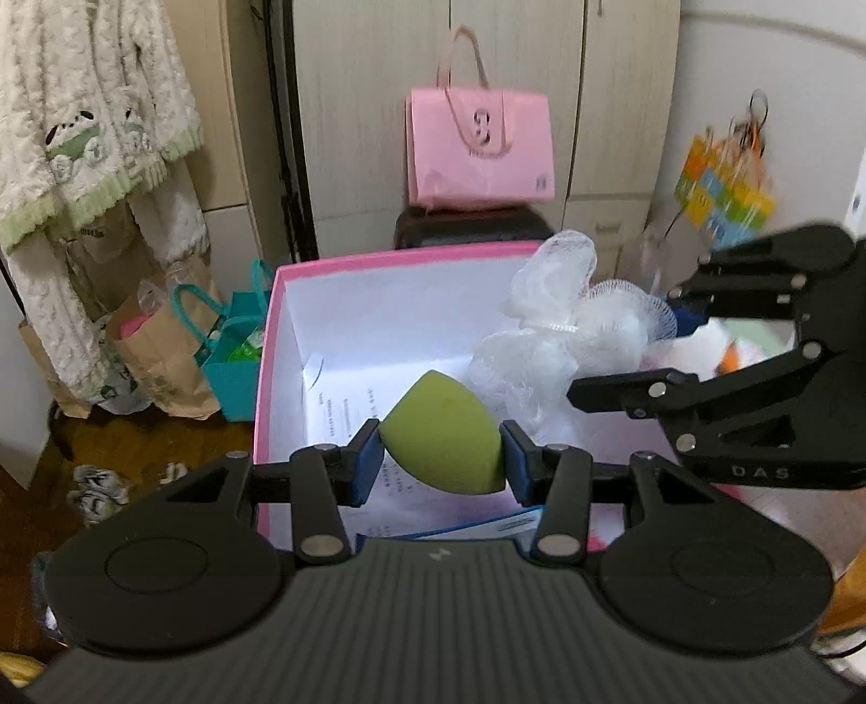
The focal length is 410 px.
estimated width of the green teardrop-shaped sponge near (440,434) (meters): 0.050
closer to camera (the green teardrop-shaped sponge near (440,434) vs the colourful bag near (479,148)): green teardrop-shaped sponge
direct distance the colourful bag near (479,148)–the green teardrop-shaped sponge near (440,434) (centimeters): 78.5
